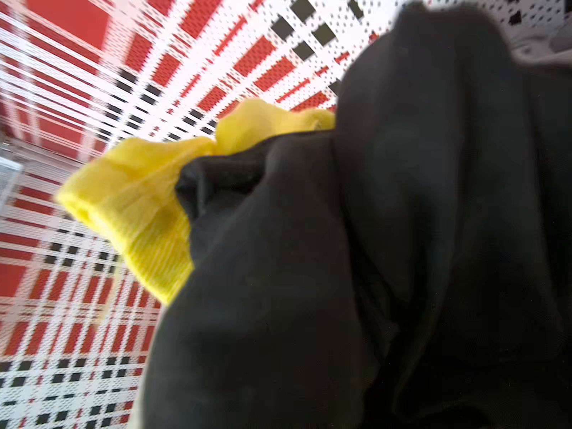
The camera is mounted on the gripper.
Which one is deeper in the image, pixel (24, 274) or pixel (18, 99)? Answer in a sentence. Answer: Of the pair pixel (18, 99) and pixel (24, 274), the one farther out is pixel (24, 274).
So how far away from us is pixel (21, 173) in this picture? Answer in a sentence. Answer: Pixel (21, 173) sits 62.9 cm from the camera.
Which one's nearer, pixel (236, 52) or pixel (99, 375)? Answer in a sentence. Answer: Comparing how far pixel (236, 52) and pixel (99, 375) are from the camera, the nearer is pixel (236, 52).
What's the camera's distance to pixel (111, 124)? Answer in a sentence. Answer: The distance from the camera to pixel (111, 124) is 49.5 cm.
How far from the camera would you say pixel (44, 343) is? Answer in a sentence. Answer: The camera sees pixel (44, 343) at a depth of 63.3 cm.
Compute the norm of the vector from pixel (236, 52) to pixel (21, 173). Answer in a sentence. Answer: In the real scene, pixel (236, 52) and pixel (21, 173) are separated by 68.8 cm, point to point.
